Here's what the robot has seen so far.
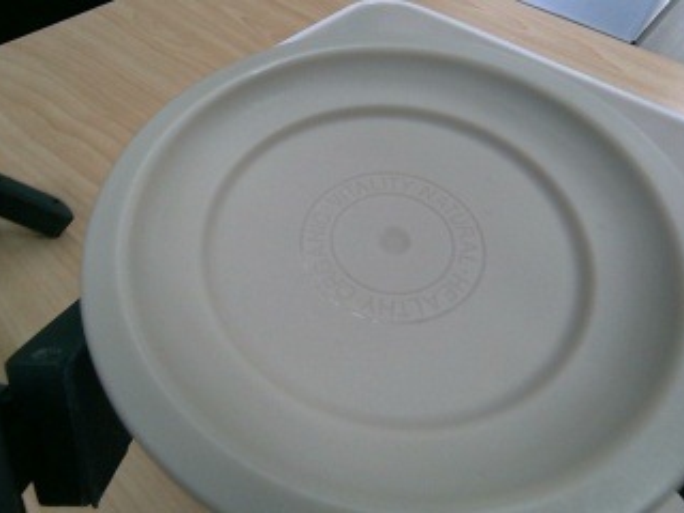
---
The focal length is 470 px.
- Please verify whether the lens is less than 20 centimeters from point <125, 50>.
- No.
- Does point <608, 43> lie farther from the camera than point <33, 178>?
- Yes.
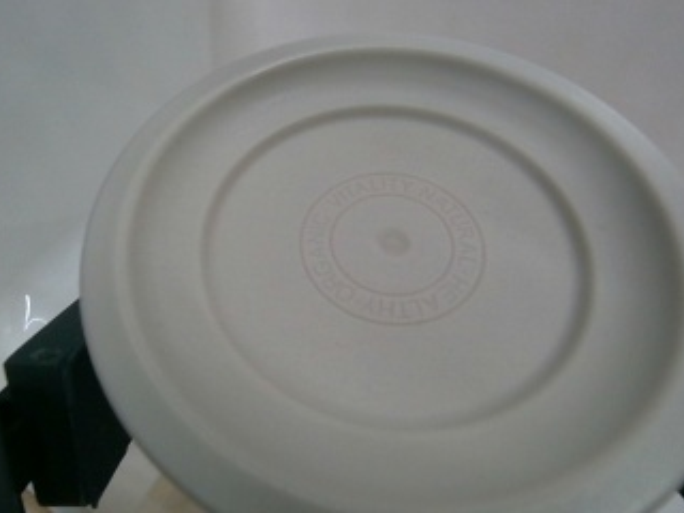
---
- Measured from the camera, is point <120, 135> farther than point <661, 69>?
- Yes.
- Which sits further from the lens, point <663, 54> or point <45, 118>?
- Point <45, 118>.
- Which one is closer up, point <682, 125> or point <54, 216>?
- Point <682, 125>.
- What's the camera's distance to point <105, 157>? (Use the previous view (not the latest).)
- 29.1 centimeters.
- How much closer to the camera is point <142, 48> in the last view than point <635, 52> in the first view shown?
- 25.5 centimeters.
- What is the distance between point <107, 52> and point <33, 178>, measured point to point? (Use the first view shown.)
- 14.3 centimeters.
